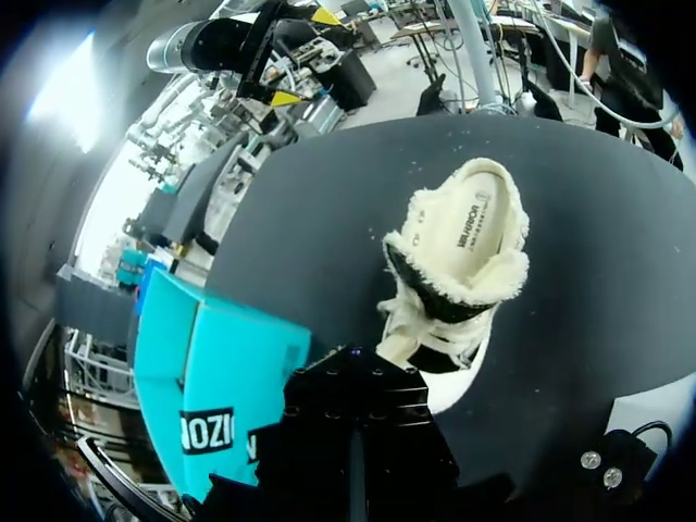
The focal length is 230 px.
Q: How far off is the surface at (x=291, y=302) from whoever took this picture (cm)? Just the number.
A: 32.9
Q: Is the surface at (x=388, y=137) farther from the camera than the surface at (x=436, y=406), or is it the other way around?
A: surface at (x=388, y=137)
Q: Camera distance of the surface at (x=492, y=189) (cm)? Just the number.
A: 20.6
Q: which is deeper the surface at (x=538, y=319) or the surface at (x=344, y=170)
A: surface at (x=344, y=170)
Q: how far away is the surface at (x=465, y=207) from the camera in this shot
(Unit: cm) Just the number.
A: 21.6
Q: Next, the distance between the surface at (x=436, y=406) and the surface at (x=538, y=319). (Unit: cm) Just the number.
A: 13.0
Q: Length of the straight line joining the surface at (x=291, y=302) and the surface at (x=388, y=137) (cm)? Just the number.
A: 32.6
